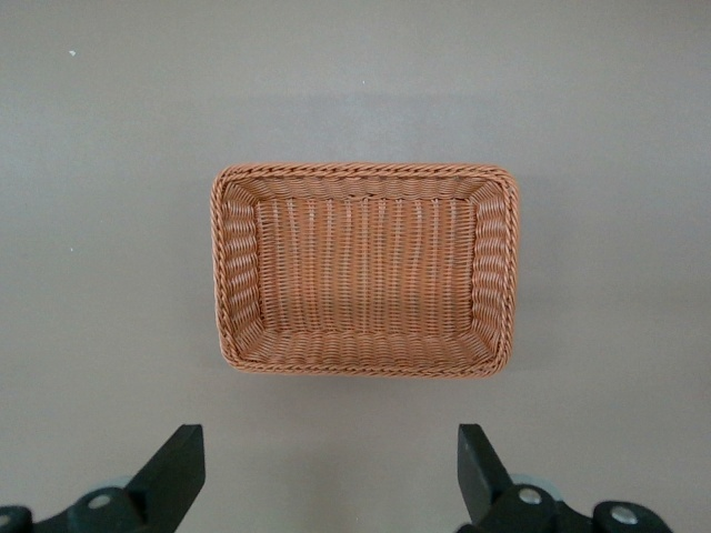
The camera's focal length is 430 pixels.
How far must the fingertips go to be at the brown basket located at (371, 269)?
39.1 centimetres

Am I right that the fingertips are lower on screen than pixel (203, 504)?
no

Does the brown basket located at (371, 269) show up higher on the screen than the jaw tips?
yes

